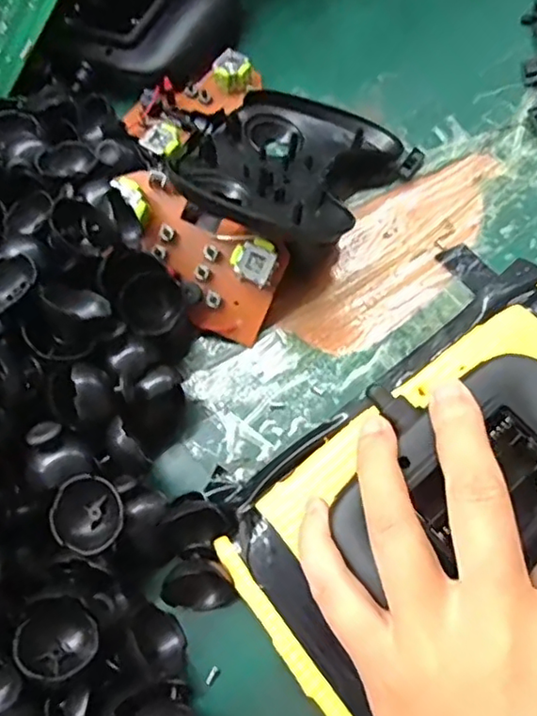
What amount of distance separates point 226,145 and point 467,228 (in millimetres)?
131

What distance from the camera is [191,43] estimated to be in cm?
35.3

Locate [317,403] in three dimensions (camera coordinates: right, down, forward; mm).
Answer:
(22, 21, 268)

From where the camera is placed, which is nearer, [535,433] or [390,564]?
[390,564]

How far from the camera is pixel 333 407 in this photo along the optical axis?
266 millimetres

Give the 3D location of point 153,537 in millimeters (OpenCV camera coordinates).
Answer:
(-46, 73, 236)

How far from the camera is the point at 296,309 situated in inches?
11.45

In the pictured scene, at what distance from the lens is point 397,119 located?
13.28 inches

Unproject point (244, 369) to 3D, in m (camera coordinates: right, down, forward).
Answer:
(-0.011, 0.006, 0.279)

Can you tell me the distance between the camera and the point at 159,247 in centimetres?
28.2

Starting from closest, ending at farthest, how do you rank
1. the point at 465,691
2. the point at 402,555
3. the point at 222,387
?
1. the point at 465,691
2. the point at 402,555
3. the point at 222,387

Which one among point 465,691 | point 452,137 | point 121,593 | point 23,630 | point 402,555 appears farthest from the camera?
point 452,137

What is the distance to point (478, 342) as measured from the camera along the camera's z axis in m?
0.259

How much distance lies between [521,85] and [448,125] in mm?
52

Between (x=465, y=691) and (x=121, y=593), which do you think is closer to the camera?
(x=465, y=691)

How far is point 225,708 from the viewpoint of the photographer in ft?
0.713

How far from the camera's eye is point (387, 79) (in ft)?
1.148

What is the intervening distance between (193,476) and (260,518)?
39mm

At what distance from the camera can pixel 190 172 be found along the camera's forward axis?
0.286 m

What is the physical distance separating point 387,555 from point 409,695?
38 millimetres

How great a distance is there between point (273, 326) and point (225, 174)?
7.8 cm

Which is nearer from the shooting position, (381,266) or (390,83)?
(381,266)

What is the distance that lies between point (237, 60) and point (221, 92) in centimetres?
1.9
